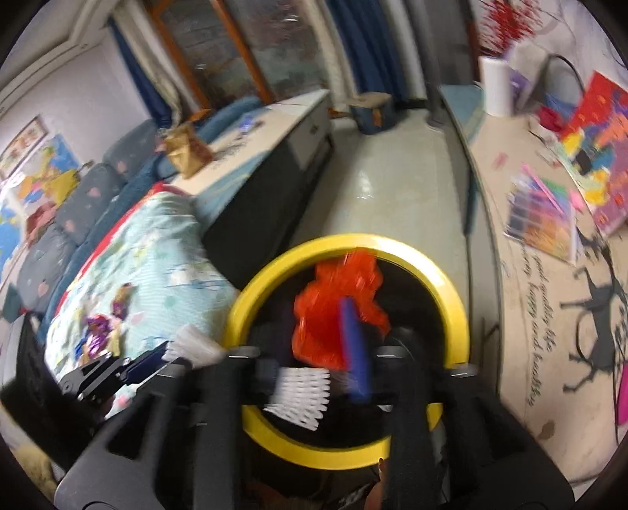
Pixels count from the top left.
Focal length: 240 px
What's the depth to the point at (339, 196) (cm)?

Roughly 120.9 centimeters.

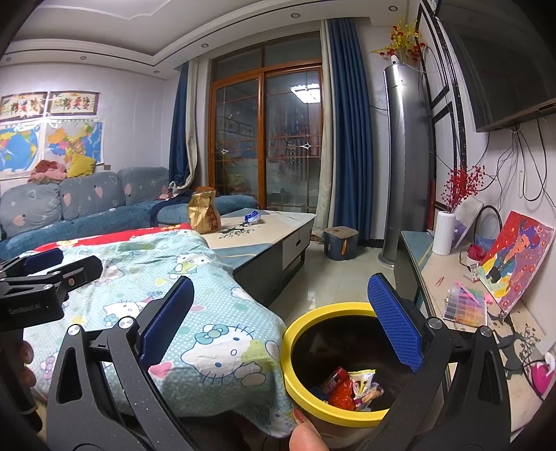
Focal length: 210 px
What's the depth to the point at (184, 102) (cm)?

Roughly 256.2 centimeters.

